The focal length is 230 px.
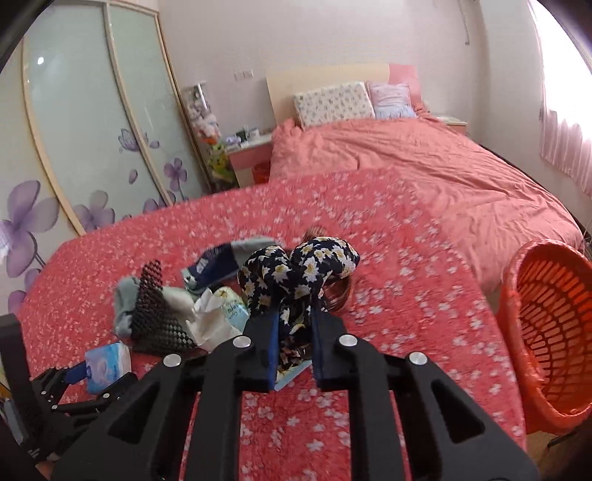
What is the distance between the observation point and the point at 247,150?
174.5 centimetres

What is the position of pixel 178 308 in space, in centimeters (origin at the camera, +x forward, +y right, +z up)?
(18.3, -10.7, -6.0)

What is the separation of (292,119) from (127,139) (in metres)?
1.322

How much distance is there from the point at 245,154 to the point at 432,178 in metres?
1.451

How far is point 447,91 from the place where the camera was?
163.8 centimetres

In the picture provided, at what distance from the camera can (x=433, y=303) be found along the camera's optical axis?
0.558 ft

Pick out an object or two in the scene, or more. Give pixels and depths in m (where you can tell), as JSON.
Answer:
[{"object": "orange slatted basket", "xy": [547, 333]}, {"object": "dark floral cloth", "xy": [299, 270], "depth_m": 0.110}]

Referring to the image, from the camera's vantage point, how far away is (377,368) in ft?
0.204

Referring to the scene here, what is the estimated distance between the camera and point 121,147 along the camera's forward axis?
40.05 inches

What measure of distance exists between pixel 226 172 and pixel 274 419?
2.176 metres

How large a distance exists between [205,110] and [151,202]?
0.962 metres

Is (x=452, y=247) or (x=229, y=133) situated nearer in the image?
(x=452, y=247)

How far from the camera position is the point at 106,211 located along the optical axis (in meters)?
0.910

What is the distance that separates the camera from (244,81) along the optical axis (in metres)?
1.649

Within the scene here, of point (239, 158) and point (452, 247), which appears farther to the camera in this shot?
point (239, 158)

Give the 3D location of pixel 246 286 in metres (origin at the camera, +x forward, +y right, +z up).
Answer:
(0.127, -0.028, -0.025)

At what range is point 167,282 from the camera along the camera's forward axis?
0.261m

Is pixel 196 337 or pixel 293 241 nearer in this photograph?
pixel 196 337
